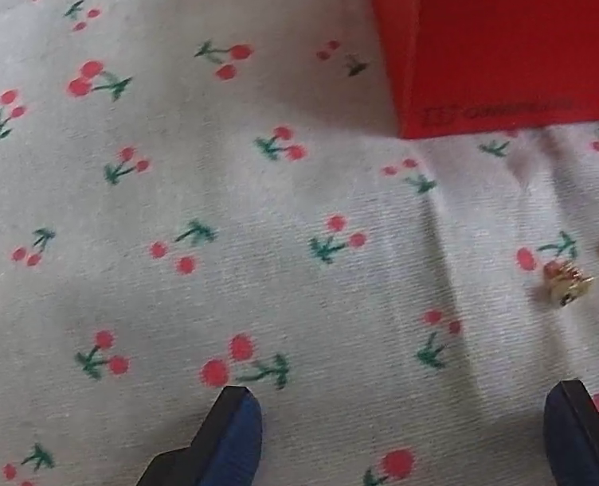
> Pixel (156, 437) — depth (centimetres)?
Approximately 12.1 cm.
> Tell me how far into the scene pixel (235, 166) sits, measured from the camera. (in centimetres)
Approximately 14.1 cm.
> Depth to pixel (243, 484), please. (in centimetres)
Approximately 10.4 cm.
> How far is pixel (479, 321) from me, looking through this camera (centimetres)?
Approximately 12.5 cm.
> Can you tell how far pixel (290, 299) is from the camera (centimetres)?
Approximately 13.0 cm.
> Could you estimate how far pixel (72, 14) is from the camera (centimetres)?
Approximately 16.6 cm.
